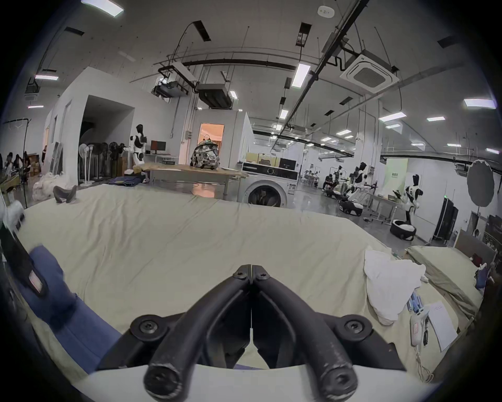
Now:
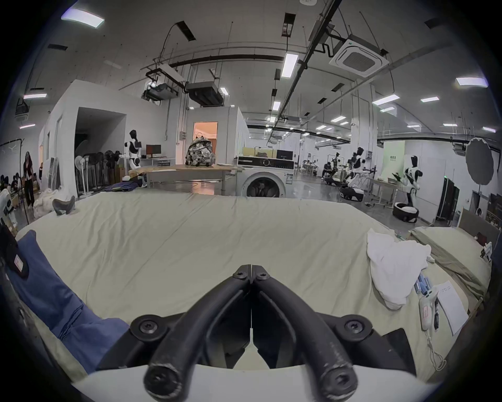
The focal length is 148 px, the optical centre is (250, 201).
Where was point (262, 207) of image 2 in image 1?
[264, 215]
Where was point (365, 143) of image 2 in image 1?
[368, 158]
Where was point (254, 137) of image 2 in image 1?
[259, 143]
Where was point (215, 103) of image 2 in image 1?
[223, 106]
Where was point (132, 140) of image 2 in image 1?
[138, 135]
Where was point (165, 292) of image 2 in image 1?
[167, 295]
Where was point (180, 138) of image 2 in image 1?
[185, 137]
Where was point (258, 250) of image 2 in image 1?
[260, 259]
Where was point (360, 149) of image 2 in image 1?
[363, 164]
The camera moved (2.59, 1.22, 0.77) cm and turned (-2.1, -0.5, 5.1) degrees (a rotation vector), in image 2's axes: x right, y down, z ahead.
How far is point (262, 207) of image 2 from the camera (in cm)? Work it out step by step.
In image 1: (264, 215)
Lens distortion: small
Without the rotation = (264, 215) rotated by (2.1, 0.5, -5.1) degrees = (266, 208)
Disparity in x = 266 − 262 = 4 px, too small to triangulate
Depth by eye ≈ 81.4 cm
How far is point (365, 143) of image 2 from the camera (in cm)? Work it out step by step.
In image 1: (368, 158)
Lens distortion: too large to triangulate
Depth by eye ≈ 486.7 cm
